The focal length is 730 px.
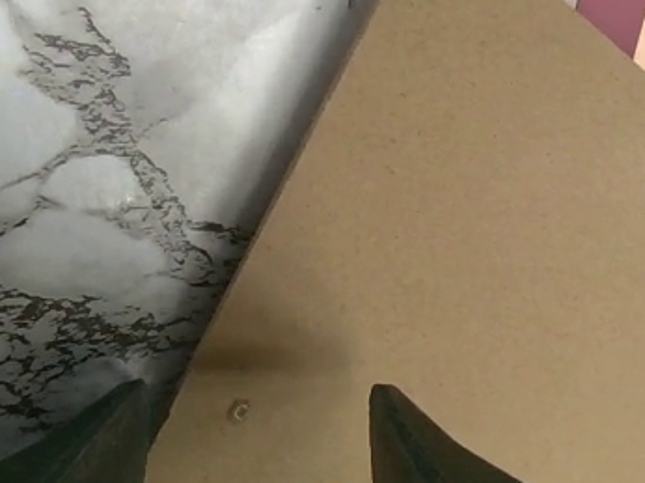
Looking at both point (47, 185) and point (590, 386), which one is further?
point (590, 386)

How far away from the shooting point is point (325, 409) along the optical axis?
0.529 feet

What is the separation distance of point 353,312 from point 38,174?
0.071 meters

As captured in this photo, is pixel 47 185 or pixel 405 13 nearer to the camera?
pixel 47 185

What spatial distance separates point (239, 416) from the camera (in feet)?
0.503

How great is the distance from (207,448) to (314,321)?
0.116 feet

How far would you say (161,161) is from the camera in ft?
0.438

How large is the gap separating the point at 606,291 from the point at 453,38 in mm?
77

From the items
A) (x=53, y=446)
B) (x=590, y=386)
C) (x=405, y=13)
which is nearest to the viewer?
(x=53, y=446)

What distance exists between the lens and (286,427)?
158 millimetres

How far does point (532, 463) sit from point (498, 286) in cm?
5.5

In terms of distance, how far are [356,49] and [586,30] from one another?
0.053 metres

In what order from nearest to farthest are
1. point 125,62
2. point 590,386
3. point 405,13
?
1. point 125,62
2. point 405,13
3. point 590,386

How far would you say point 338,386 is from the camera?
0.528ft

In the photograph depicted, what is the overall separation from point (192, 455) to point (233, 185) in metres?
0.057

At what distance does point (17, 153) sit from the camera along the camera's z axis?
114 mm

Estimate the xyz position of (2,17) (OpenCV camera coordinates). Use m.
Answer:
(-0.046, -0.032, 0.107)

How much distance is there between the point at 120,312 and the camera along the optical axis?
13.8 cm

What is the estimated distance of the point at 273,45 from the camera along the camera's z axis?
143 mm

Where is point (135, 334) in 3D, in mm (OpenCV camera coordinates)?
(-37, 19, 142)

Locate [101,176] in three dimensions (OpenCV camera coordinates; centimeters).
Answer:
(-3.8, -1.1, 12.6)

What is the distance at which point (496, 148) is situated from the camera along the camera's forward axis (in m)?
0.161

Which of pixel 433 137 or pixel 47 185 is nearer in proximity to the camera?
pixel 47 185
